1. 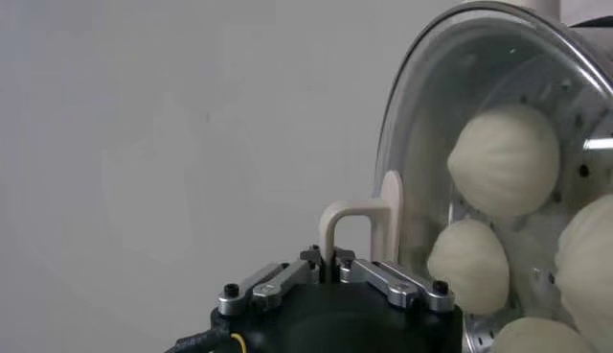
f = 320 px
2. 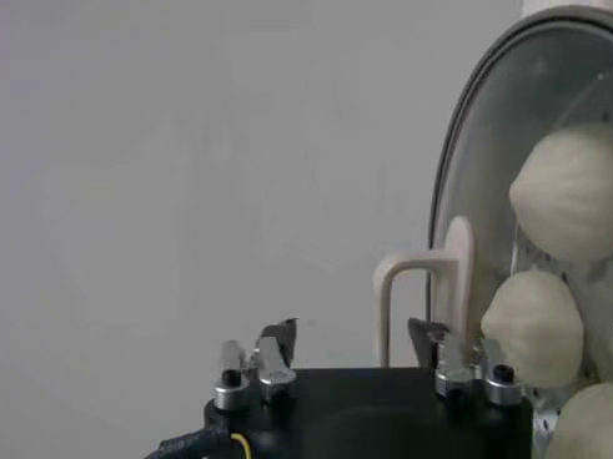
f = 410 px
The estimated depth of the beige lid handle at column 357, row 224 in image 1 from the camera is 51.1 cm.
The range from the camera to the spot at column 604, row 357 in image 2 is 22.3 cm.
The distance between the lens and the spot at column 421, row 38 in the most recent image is 49.5 cm.
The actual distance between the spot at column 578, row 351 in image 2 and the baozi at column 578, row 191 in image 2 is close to 10.1 cm.
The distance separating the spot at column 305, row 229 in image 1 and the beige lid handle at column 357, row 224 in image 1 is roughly 8.4 cm.
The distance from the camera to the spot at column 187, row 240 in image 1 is 49.9 cm.
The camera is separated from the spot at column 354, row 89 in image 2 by 50.2 cm.
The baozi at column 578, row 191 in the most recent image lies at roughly 19.9 cm from the camera.
